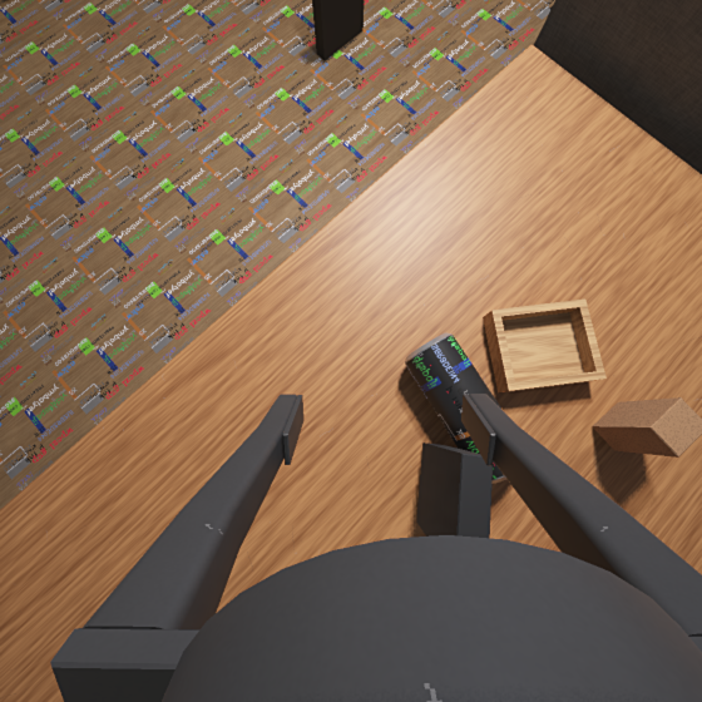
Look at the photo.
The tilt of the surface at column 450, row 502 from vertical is 0°.
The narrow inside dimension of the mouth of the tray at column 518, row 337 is 6.5 cm.
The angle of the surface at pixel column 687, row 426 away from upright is 90°.
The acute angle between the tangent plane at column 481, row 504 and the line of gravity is 90°.
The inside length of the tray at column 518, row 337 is 8.0 cm.
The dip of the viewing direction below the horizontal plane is 79°.
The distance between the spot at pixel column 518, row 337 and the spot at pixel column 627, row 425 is 11.9 cm.
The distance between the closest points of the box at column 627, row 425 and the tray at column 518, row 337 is 3.3 cm.
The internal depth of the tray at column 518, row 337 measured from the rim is 1.7 cm.
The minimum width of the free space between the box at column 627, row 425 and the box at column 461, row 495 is 15.0 cm.
